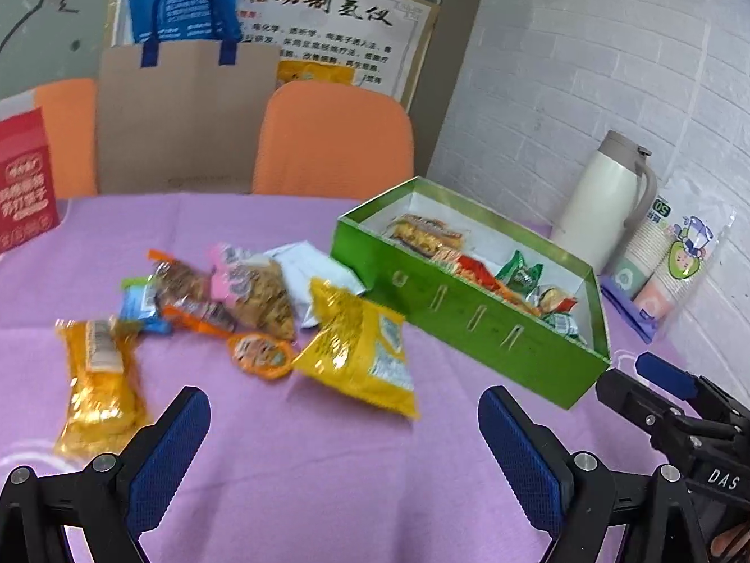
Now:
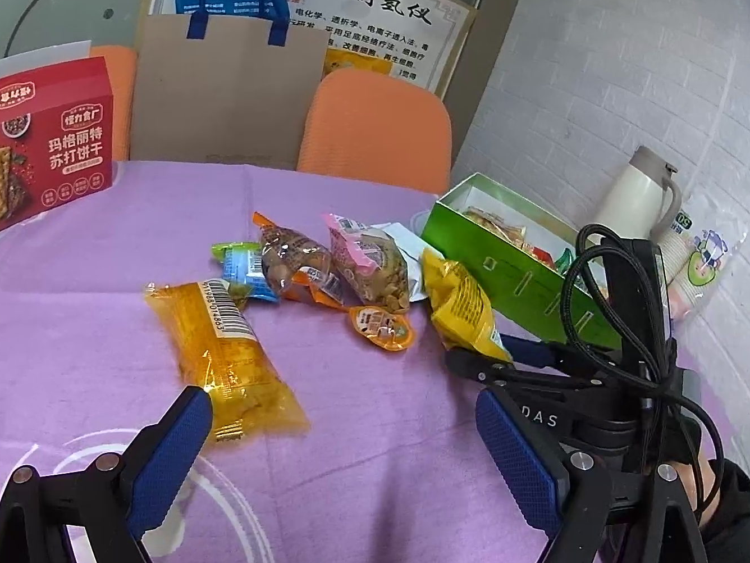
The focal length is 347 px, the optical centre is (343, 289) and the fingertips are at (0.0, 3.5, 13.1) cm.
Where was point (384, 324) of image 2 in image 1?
[259, 353]
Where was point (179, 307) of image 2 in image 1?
[72, 343]
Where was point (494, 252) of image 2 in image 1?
[404, 266]
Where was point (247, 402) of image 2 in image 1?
[104, 429]
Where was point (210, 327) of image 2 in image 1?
[84, 361]
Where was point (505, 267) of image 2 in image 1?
[418, 282]
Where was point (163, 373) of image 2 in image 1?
[64, 397]
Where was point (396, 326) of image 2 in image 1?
[272, 354]
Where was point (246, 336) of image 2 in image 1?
[111, 369]
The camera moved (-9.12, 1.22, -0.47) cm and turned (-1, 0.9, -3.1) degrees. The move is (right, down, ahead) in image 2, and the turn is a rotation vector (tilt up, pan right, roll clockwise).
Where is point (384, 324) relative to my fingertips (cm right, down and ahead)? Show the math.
Same point in image 1: (259, 353)
Lens distortion: small
Corrected for the turn = (259, 353) rotated by (1, -0.9, 3.1) degrees = (250, 342)
Parallax in x = 250 − 384 = -134 px
Pixels from centre = 250 − 343 = -93 px
Depth = (focal length × move right − pixels from centre × move ahead) / parallax = (347 × (-9.12) − (-93) × (-0.47)) / (-134) = (-3164.64 − 43.71) / (-134) = -3208.35 / (-134) = 23.9 cm
Right of the camera = (x − centre x) × depth / focal length = (384 − 343) × 23.9 / 347 = 2.8 cm
Down from the camera = (y − centre y) × depth / focal length = (324 − 289) × 23.9 / 347 = 2.4 cm
From the fingertips = (right, down, depth) − fingertips = (2.8, 2.4, 23.9) − (0.0, 3.5, 13.1) = (2.8, -1.1, 10.8) cm
If I closed now, would that point be between the fingertips? no
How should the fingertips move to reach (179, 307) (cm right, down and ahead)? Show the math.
Same point in image 1: (72, 343)
Lens distortion: too large to triangulate
Estimated depth ≈ 17.0 cm
Right of the camera ≈ -8.7 cm
Down from the camera ≈ 1.0 cm
From the fingertips = (right, down, depth) − fingertips = (-8.7, 1.0, 17.0) − (0.0, 3.5, 13.1) = (-8.7, -2.5, 3.9) cm
If I closed now, would that point be between the fingertips? no
